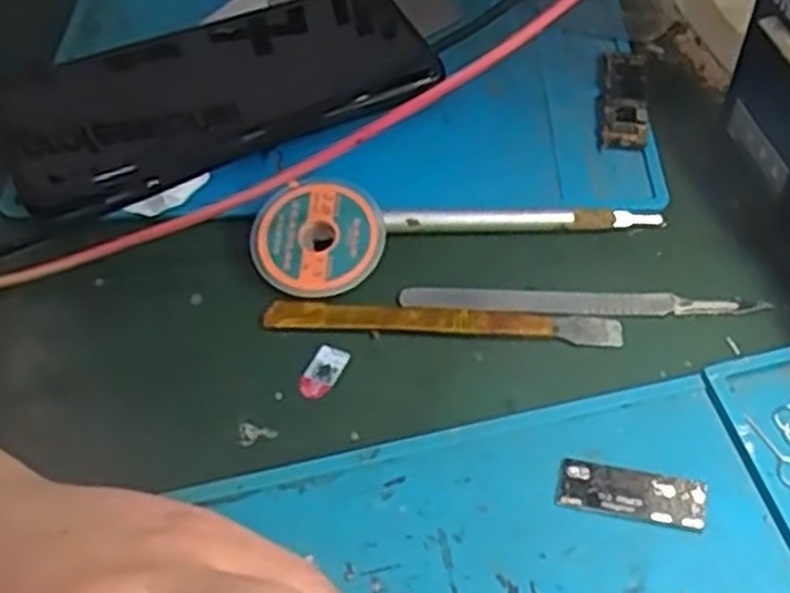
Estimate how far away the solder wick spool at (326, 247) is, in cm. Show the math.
Edges: (250, 240), (386, 240)
True span ~ 4.7 cm
Span in pixels = 386 - 250 = 136 px
Focal length ~ 880 px
Depth = focal length * true span / span in pixels = 880 * 4.7 / 136 = 30.4 cm
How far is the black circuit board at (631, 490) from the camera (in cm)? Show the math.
Edges: (557, 481), (706, 508)
True span ~ 4.5 cm
Span in pixels = sqrt((706 - 557)**2 + (508 - 481)**2) = 151 px
Depth = focal length * true span / span in pixels = 880 * 4.5 / 151 = 26.2 cm
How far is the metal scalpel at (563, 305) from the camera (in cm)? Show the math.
Edges: (398, 298), (764, 310)
True span ~ 12.8 cm
Span in pixels = sqrt((764 - 398)**2 + (310 - 298)**2) = 366 px
Depth = focal length * true span / span in pixels = 880 * 12.8 / 366 = 30.8 cm
